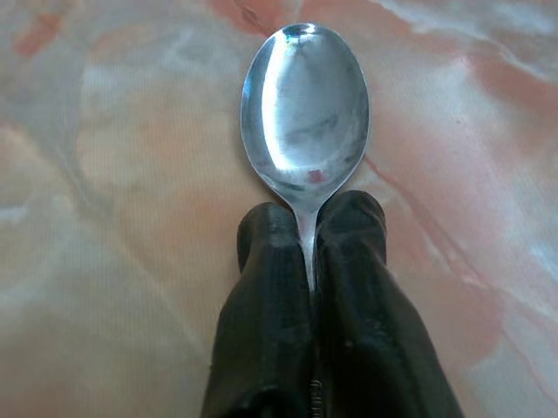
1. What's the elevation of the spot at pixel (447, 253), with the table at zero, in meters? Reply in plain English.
Its height is 0.000 m.
